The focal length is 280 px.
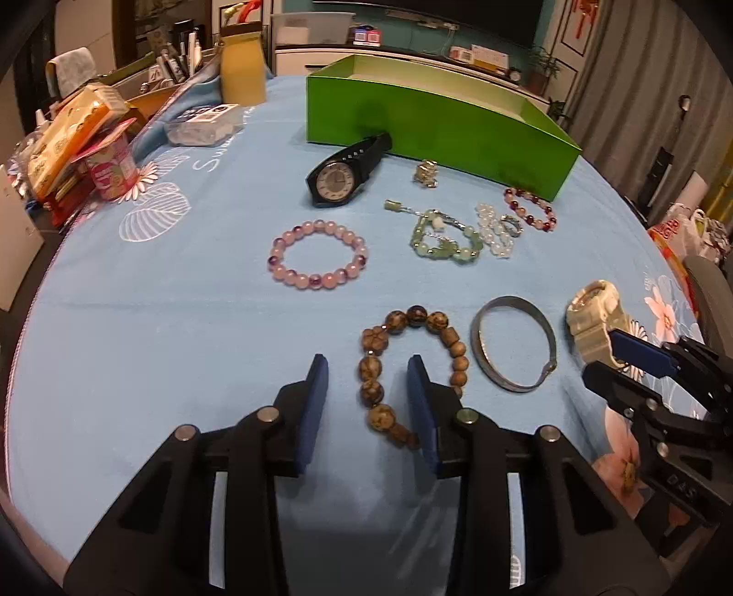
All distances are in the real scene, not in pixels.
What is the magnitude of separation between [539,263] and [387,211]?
127 millimetres

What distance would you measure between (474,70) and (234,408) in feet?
7.060

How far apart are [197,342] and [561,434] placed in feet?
0.529

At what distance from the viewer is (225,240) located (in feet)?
0.550

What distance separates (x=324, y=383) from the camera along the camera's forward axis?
0.373 feet

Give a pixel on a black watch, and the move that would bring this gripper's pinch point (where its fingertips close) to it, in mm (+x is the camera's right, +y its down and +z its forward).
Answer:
(344,174), offset (-15, -116, 56)

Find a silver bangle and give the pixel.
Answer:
(512, 344)

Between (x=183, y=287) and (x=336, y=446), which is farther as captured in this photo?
(x=183, y=287)

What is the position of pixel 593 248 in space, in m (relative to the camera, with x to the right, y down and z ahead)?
(0.237, -0.044, 0.220)

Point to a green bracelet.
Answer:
(444, 239)

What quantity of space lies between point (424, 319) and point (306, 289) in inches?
2.60

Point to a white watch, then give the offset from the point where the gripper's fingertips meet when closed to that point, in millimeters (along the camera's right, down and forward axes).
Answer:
(595, 316), offset (139, -19, -3)

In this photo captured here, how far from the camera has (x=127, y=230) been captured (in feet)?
0.540

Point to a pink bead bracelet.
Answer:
[318,252]

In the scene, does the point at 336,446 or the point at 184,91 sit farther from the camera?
the point at 184,91

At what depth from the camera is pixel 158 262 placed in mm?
151

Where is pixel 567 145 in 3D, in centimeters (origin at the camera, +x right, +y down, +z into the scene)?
(19.4, -14.0, 19.3)

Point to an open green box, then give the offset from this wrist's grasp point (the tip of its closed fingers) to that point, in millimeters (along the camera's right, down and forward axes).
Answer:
[439, 123], offset (66, -186, 86)

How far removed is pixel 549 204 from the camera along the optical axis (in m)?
0.250

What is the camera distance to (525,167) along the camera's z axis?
0.748 ft

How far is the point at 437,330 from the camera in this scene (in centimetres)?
14.4

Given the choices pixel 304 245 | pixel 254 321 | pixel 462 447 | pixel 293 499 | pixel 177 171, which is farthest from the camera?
pixel 177 171

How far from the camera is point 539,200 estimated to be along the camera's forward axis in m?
0.248
